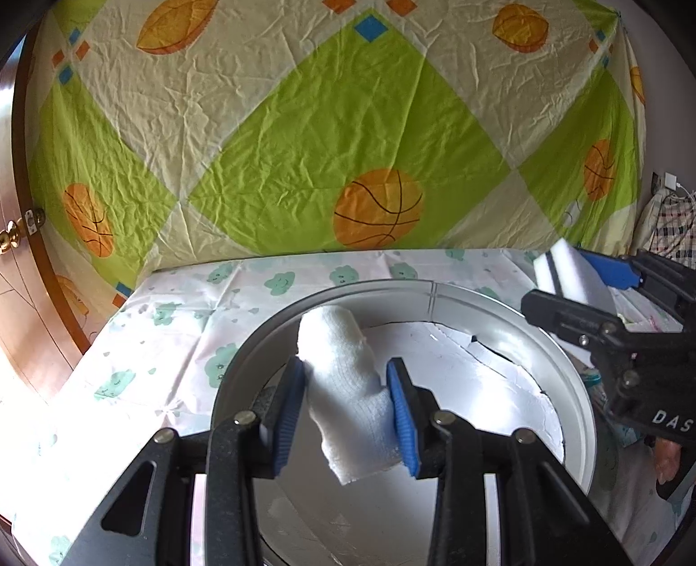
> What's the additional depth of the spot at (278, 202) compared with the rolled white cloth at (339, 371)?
29.3 centimetres
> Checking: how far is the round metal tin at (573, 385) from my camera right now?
14.6 centimetres
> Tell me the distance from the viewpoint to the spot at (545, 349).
18.5 centimetres
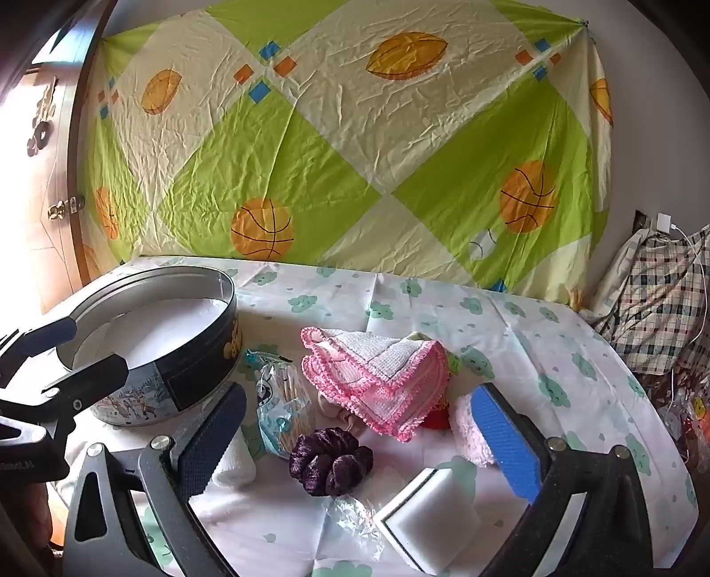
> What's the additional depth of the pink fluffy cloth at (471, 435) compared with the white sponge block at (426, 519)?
7.4 centimetres
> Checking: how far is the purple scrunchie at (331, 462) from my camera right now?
16.1 centimetres
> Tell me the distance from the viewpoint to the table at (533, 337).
38.6 centimetres
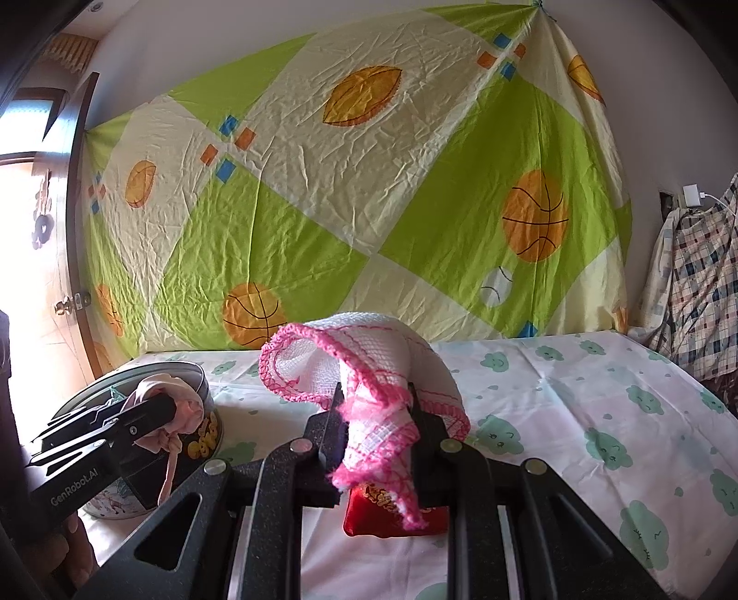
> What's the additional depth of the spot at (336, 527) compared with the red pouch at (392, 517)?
2.2 centimetres
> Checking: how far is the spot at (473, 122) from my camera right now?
36.8 centimetres
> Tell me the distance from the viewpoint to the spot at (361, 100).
38.0 centimetres
